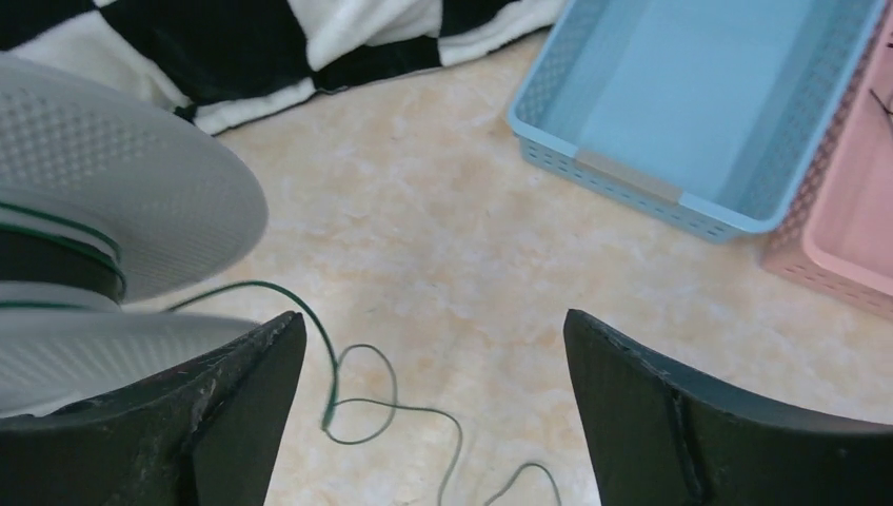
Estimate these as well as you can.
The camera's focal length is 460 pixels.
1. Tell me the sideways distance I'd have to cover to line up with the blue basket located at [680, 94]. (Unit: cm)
right: 22.4cm
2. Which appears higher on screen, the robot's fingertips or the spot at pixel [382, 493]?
the robot's fingertips
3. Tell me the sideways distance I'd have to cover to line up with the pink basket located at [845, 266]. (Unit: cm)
right: 26.5cm
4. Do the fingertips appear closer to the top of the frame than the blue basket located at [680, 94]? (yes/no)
no
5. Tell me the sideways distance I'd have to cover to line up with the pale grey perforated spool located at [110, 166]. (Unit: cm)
left: 9.8cm
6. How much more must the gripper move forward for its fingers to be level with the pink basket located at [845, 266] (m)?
0.104m
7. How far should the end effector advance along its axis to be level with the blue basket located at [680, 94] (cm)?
30.8cm
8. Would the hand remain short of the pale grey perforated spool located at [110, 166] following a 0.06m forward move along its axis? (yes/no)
no
